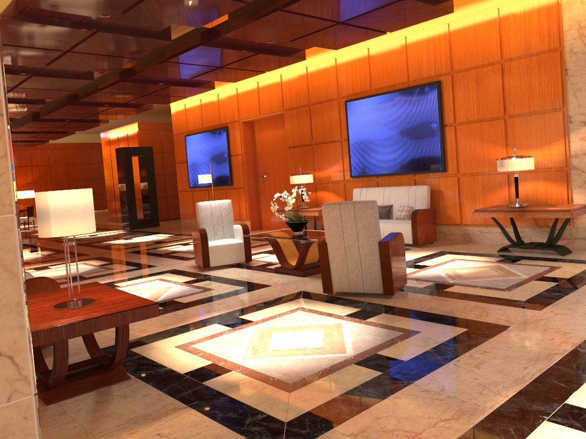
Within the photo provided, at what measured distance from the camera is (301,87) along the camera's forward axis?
34.2 ft

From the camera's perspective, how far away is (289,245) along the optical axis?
6.85 metres

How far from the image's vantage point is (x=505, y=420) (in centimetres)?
243

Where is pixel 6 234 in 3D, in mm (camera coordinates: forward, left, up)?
(1620, 915, -111)

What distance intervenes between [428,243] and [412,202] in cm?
71

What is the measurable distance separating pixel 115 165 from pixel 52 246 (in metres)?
7.34

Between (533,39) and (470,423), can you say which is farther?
(533,39)

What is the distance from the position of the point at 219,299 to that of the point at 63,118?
34.4ft

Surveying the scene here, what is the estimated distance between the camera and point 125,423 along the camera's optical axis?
8.87 ft

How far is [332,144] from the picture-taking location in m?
9.91

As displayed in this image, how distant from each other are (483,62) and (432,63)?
0.87m

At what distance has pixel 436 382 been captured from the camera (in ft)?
9.60

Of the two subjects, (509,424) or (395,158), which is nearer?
(509,424)

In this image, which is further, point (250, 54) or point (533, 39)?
point (250, 54)

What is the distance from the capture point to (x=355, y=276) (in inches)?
196

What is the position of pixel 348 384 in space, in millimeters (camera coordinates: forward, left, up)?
(2980, -325, -1093)

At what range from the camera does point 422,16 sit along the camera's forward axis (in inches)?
271

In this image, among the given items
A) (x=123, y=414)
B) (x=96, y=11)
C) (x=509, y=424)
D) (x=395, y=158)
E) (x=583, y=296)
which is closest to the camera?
(x=509, y=424)

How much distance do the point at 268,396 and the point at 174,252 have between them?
678 centimetres

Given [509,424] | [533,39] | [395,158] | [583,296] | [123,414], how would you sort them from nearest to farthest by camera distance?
[509,424] → [123,414] → [583,296] → [533,39] → [395,158]

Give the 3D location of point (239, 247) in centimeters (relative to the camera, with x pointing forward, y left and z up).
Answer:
(736, 78, -70)

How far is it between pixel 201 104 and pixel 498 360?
11228 millimetres

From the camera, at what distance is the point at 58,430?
269cm
